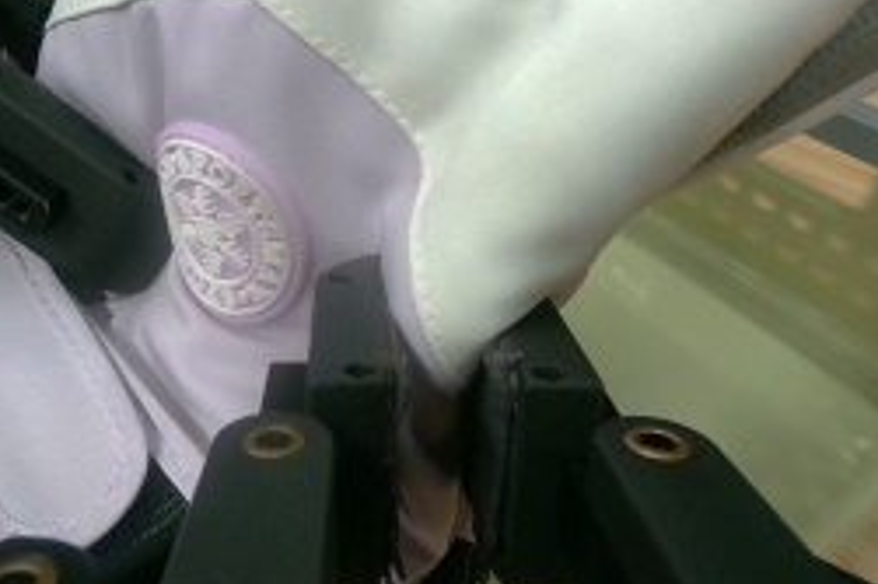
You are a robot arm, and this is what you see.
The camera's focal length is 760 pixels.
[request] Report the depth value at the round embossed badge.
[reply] Estimated at 0.099 m.
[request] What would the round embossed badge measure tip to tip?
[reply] That's around 0.028 m.
